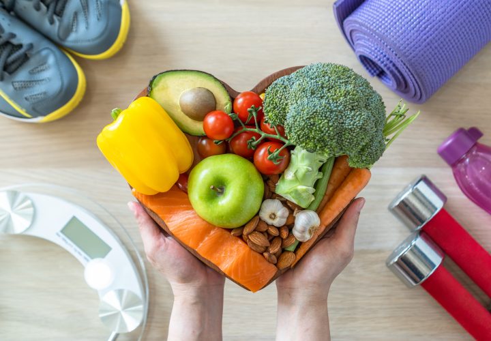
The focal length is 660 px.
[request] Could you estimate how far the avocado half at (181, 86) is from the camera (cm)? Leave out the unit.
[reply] 67.7
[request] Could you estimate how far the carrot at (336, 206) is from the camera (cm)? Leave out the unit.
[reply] 67.4
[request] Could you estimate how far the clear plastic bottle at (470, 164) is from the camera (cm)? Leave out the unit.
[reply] 79.3
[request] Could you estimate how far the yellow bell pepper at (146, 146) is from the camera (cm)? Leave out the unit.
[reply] 65.7
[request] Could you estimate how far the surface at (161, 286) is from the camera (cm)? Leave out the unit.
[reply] 79.7
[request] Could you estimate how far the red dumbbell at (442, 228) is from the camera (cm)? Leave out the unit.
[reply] 77.8
